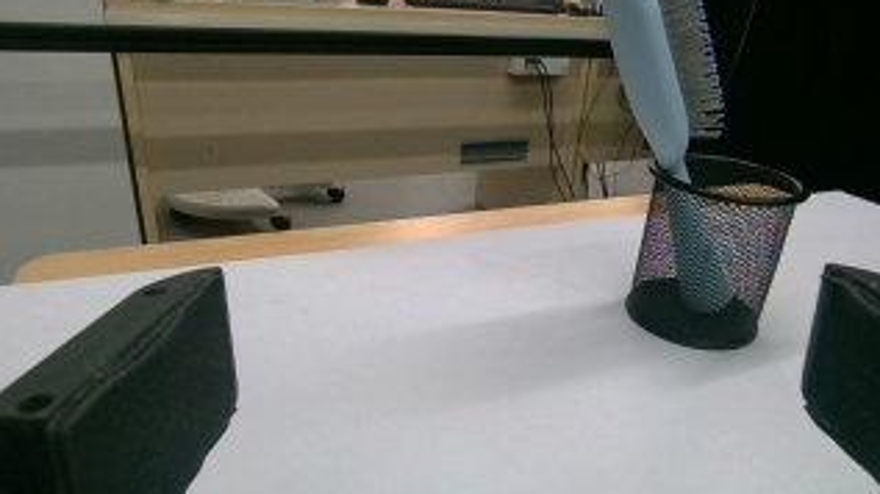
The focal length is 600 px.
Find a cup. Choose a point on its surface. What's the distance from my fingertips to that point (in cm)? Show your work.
Where the fingertips would meet: pixel (505, 292), depth ≈ 11.4 cm
Cup: pixel (720, 217), depth ≈ 32.8 cm
Ahead = object depth − fingertip depth = 32.8 − 11.4 = 21.4 cm
Right of the fingertips ≈ 13.6 cm
Down from the fingertips ≈ -2.6 cm
Straight-line distance = √(ahead² + right² + down²) = √(21.4² + 13.6² + (-2.6)²) = 25.5 cm
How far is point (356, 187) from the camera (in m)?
2.481
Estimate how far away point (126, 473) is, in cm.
6.5
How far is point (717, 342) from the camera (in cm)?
36.0
